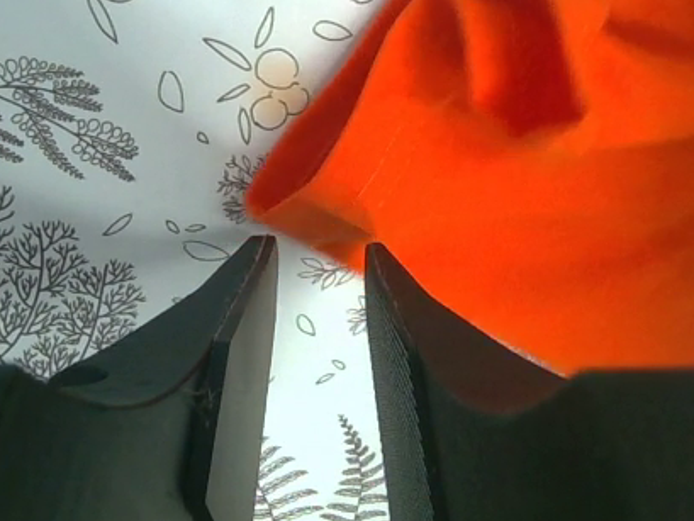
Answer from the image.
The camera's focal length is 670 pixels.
Looking down the gripper's axis, the fingertips are behind the orange-red cloth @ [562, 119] by 1.0 in.
The arm's lateral step to align the jaws with the orange-red cloth is 2.2 in right.
